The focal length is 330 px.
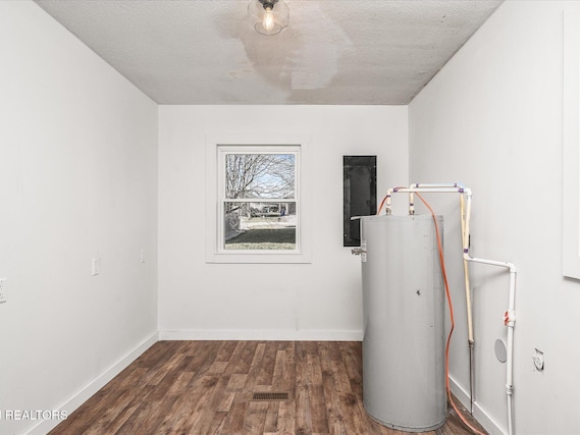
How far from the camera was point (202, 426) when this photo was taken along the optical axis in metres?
2.06

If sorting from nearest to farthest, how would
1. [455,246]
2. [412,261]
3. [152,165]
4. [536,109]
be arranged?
1. [536,109]
2. [412,261]
3. [455,246]
4. [152,165]

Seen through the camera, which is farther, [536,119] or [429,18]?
[429,18]

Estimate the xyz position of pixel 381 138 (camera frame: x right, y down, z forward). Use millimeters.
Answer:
(995, -860, 3505)

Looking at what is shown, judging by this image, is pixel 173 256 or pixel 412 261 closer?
pixel 412 261

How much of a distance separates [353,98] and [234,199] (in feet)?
5.39

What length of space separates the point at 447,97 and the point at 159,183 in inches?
114

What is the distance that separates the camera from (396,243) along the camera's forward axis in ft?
6.47

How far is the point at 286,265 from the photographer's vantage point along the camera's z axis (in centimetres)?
354

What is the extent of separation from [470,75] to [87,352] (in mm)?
3312

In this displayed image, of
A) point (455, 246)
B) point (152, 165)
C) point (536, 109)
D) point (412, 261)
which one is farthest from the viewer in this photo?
point (152, 165)

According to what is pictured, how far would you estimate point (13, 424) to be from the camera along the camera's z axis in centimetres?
180

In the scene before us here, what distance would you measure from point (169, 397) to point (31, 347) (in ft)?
3.13

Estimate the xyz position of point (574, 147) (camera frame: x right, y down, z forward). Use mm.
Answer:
(1192, -295, 1328)

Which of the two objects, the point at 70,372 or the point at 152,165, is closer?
the point at 70,372

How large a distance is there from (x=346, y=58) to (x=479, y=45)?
91 cm

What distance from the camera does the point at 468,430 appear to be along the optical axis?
1.97m

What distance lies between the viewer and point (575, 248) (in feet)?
4.33

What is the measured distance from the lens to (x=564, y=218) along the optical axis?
1.38m

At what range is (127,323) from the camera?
9.76ft

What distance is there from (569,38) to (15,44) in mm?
2708

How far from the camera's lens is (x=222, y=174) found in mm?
3645

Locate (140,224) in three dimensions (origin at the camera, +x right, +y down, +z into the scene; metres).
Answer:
(-1.43, 0.07, 3.19)
